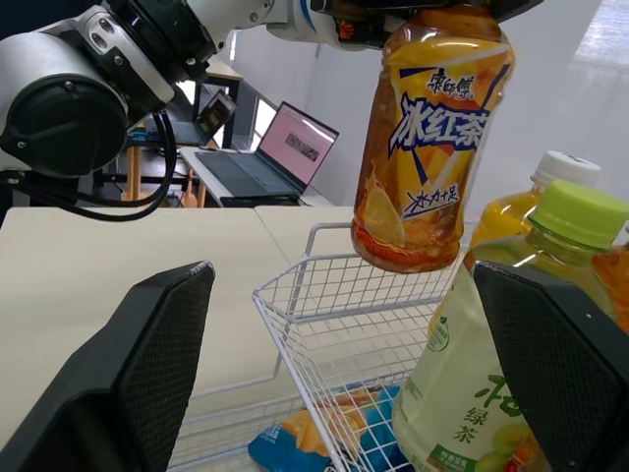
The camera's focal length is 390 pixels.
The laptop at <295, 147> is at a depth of 123.8 cm.
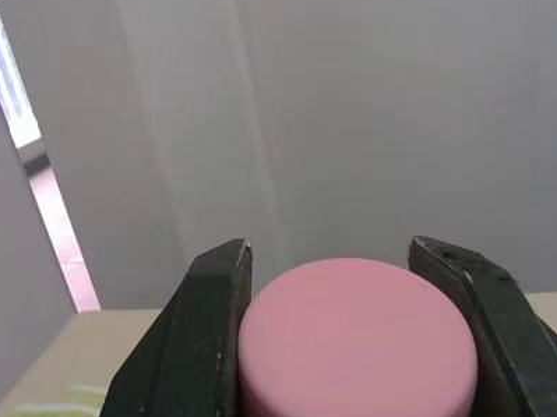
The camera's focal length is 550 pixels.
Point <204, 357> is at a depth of 6.3 cm.
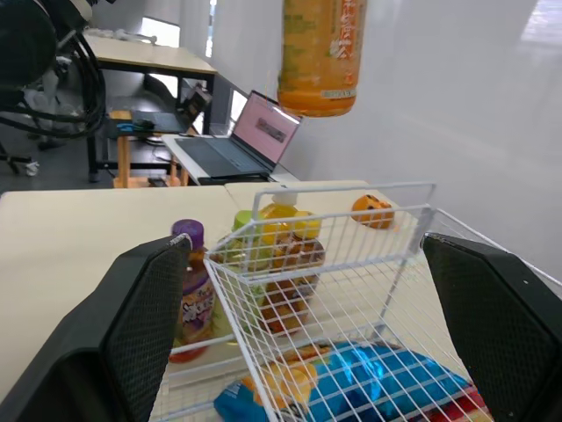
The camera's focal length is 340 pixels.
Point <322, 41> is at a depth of 19.8 cm.
